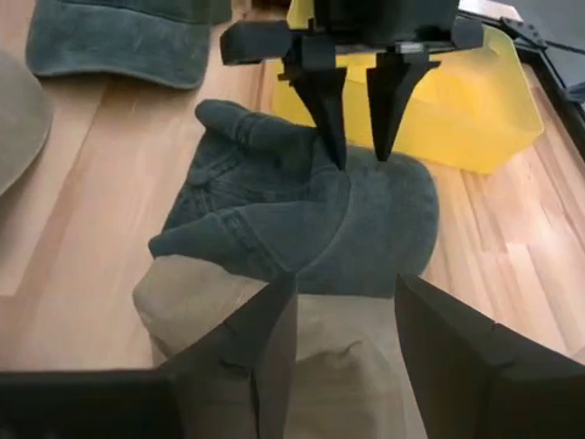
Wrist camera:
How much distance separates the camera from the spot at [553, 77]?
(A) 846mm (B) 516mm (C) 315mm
B
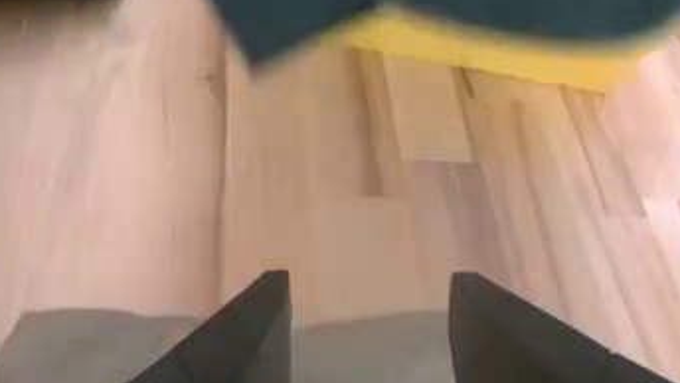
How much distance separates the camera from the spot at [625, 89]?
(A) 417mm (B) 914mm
A
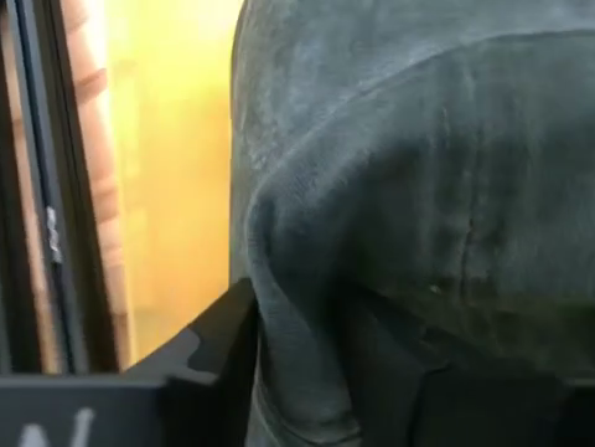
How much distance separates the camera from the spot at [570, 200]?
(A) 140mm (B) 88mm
B
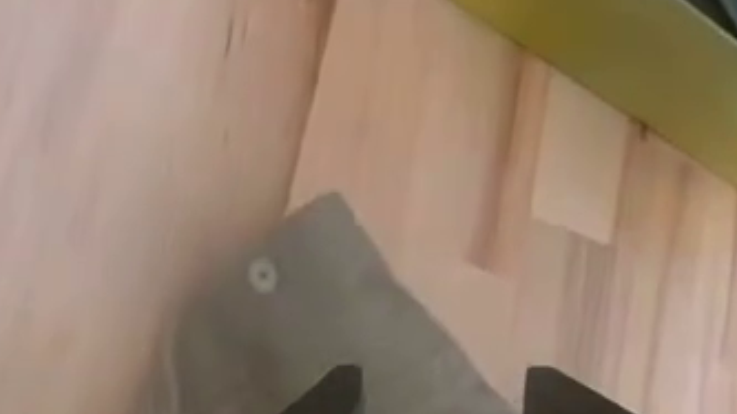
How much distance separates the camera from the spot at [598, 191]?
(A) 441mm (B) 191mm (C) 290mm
C
